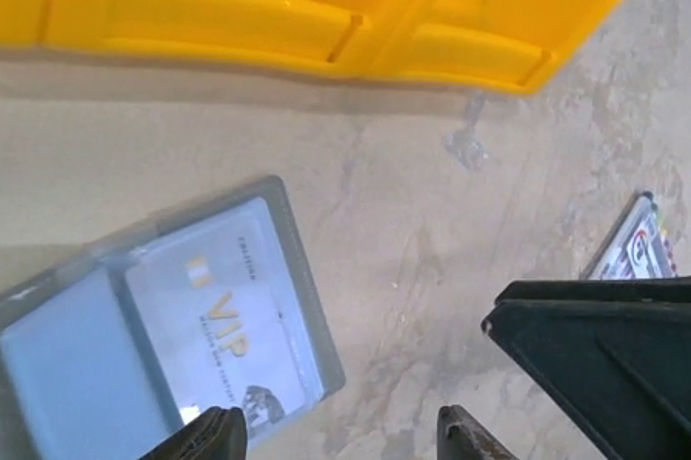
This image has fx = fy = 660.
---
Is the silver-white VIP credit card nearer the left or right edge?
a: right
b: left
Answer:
b
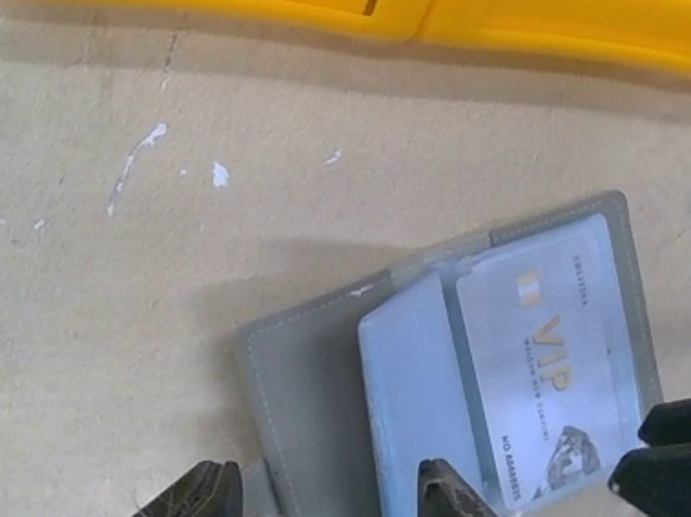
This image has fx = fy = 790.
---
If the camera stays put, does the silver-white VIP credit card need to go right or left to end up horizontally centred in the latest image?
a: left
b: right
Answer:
a
